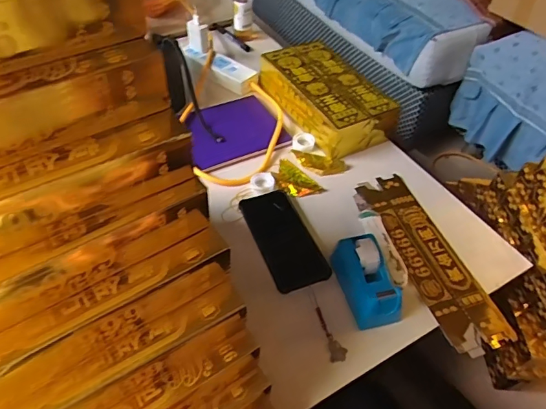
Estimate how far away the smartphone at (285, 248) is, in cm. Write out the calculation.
Opposite edges: (261, 194), (306, 287)
Real size across the view: about 14.3 cm
Apparent size = sqrt((306 - 261)^2 + (287 - 194)^2) = 103 px
Focal length: about 450 px
Depth = focal length * real size / apparent size = 450 * 14.3 / 103 = 62.5 cm
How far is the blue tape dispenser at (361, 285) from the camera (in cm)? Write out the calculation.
Opposite edges: (350, 237), (388, 324)
Real size across the view: about 11.8 cm
Apparent size = sqrt((388 - 350)^2 + (324 - 237)^2) = 95 px
Depth = focal length * real size / apparent size = 450 * 11.8 / 95 = 55.9 cm
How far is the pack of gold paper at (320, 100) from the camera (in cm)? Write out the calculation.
Opposite edges: (282, 48), (378, 144)
Real size across the view: about 24.5 cm
Apparent size = sqrt((378 - 282)^2 + (144 - 48)^2) = 136 px
Depth = focal length * real size / apparent size = 450 * 24.5 / 136 = 81.1 cm
